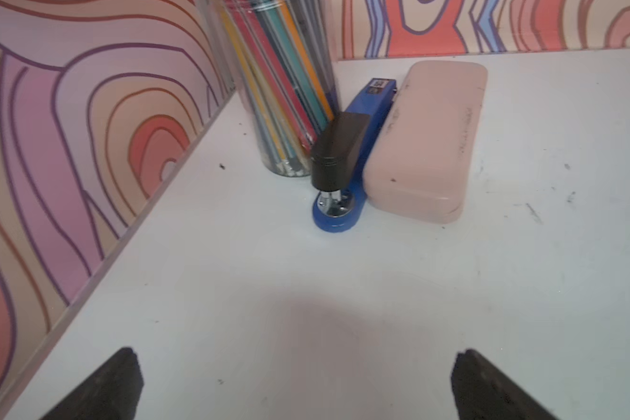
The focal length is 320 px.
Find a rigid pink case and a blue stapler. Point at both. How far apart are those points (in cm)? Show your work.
Rigid pink case: pixel (415, 172), depth ≈ 22.1 cm
Blue stapler: pixel (339, 152), depth ≈ 21.0 cm
Offset across the image ≈ 5.5 cm
Depth offset = 22.1 − 21.0 = 1.1 cm
Total distance = √(offset across the image² + depth offset²) = √(5.5² + 1.1²) = 5.6 cm
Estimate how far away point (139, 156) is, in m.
0.359
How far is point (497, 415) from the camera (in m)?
0.076
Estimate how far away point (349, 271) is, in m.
0.217
